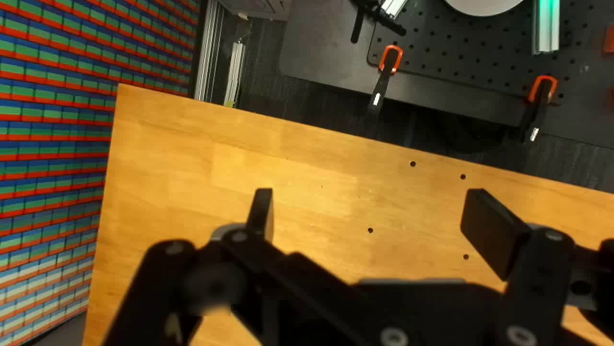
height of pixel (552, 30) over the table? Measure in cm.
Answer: 1.6
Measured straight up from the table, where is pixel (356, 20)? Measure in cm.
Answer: 0.0
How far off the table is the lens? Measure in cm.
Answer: 60.7
